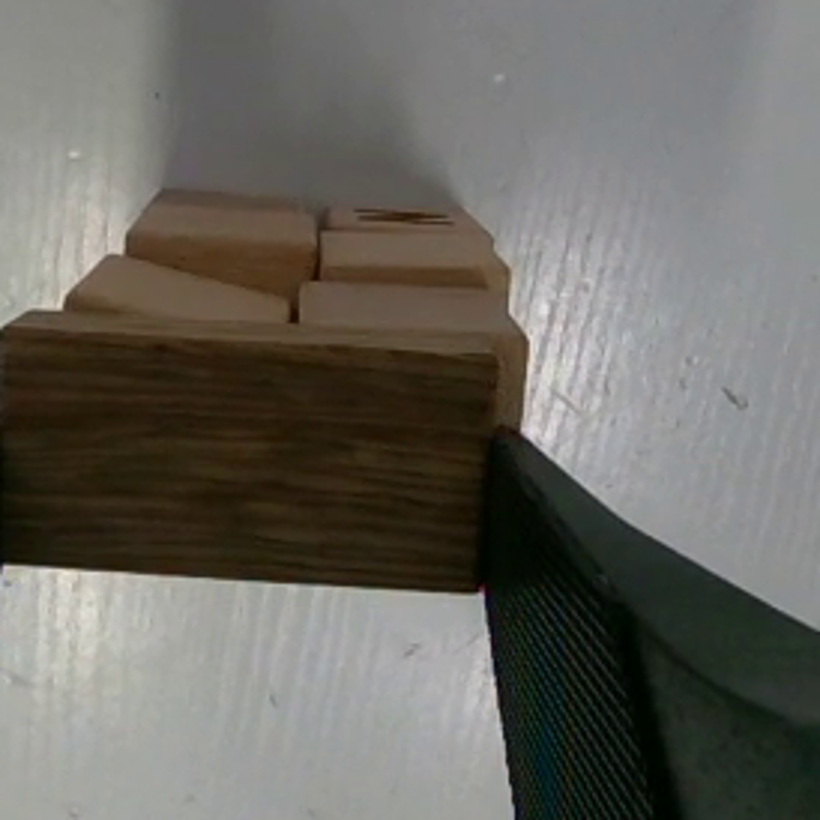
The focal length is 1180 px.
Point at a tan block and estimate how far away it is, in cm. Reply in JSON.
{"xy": [375, 258], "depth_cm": 18.5}
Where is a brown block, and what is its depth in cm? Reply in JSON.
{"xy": [124, 288], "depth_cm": 16.4}
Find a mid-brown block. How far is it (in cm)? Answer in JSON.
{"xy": [169, 447], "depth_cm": 14.0}
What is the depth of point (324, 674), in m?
0.261
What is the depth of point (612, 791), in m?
0.087
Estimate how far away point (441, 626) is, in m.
0.259
